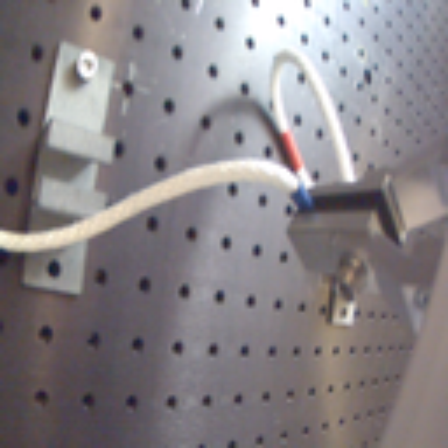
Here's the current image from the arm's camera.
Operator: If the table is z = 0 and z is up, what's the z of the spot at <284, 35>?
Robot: 0.000 m
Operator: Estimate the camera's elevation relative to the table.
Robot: 0.175 m
